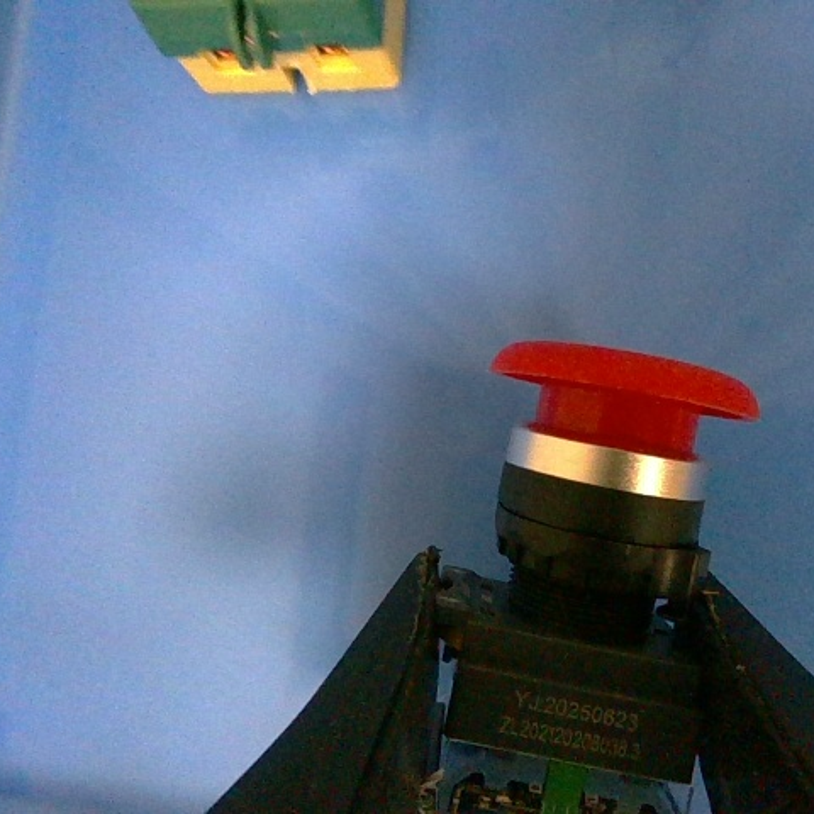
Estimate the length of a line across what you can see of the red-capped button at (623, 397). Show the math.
True size ≈ 1.2 cm
Edge pixels: (615, 446), (632, 351)
Size in pixels = sqrt((632 - 615)^2 + (446 - 351)^2) = 97 px
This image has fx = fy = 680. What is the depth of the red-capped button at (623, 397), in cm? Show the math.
Distance from the camera = focal length * true size / size in pixels = 680 * 1.2 / 97 = 8.4 cm
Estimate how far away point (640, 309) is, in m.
0.13
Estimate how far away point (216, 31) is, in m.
0.12
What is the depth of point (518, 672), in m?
0.08
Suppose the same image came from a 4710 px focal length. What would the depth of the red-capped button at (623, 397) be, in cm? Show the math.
Distance from the camera = focal length * true size / size in pixels = 4710 * 1.2 / 97 = 58.3 cm
